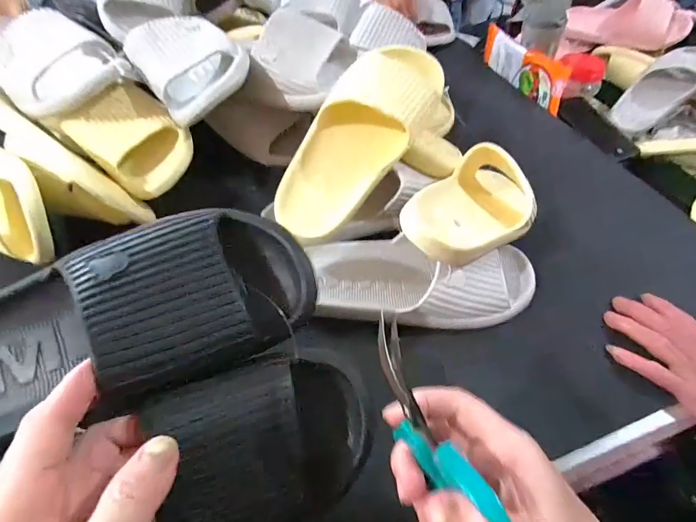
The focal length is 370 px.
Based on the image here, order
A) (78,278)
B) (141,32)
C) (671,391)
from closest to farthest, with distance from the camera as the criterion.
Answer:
(78,278) → (671,391) → (141,32)

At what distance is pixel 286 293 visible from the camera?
0.840 ft

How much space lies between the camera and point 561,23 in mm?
657

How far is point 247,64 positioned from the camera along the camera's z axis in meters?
0.430

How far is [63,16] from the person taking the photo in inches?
16.56

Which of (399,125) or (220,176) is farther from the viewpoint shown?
(220,176)

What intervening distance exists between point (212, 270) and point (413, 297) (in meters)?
0.208

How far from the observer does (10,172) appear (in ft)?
1.105

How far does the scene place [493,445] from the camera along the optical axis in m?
0.198

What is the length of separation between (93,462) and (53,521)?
4.4cm

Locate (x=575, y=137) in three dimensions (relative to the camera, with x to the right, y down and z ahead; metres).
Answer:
(0.371, -0.201, 0.609)

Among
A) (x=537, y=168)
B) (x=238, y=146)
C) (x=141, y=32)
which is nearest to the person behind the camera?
(x=141, y=32)

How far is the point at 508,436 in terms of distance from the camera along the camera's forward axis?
0.659 feet

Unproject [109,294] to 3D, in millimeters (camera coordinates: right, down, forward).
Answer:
(-129, 18, 202)

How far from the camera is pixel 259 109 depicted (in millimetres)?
501

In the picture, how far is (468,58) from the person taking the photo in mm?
805

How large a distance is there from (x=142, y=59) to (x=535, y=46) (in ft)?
2.210

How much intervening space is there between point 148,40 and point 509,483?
52.8 cm

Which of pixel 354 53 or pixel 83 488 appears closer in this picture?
pixel 83 488

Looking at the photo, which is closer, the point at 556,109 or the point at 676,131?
the point at 556,109

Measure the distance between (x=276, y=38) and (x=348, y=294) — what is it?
311 mm

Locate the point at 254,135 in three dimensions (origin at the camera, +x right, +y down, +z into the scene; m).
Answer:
(-0.128, -0.172, 0.511)

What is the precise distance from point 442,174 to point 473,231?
10.2cm
